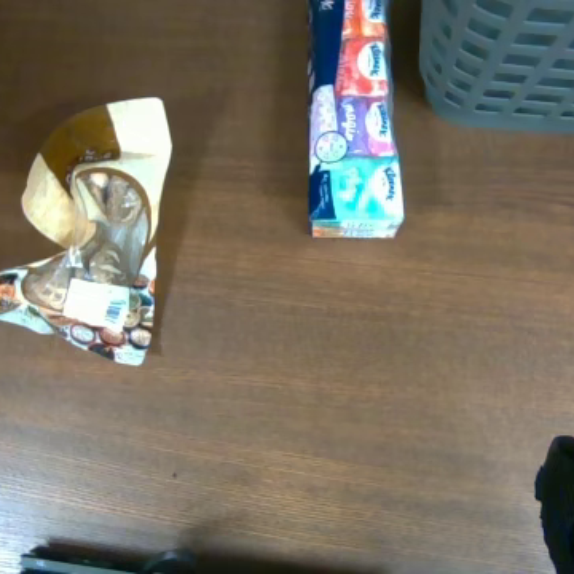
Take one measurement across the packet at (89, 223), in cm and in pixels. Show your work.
Real span ≈ 19.9 cm
Opposite edges: (50, 333), (133, 100)
Span in the image = √((133 - 50)² + (333 - 100)²) = 247 px
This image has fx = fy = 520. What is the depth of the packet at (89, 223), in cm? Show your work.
Depth = focal length · real span / span in the image = 520 · 19.9 / 247 = 41.9 cm
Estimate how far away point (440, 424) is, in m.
0.413
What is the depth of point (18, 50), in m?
0.516
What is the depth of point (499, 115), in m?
0.442
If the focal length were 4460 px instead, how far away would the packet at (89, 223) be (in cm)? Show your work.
Depth = focal length · real span / span in the image = 4460 · 19.9 / 247 = 359.3 cm
